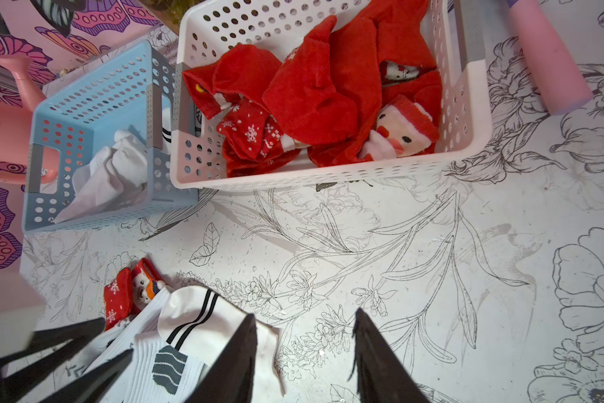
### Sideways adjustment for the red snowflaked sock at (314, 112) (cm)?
0.7 centimetres right

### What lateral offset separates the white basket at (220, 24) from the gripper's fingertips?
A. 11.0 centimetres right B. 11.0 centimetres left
B

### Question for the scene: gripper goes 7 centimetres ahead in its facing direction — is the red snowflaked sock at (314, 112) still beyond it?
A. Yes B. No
A

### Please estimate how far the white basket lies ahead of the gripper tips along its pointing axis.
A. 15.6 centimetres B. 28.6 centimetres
B

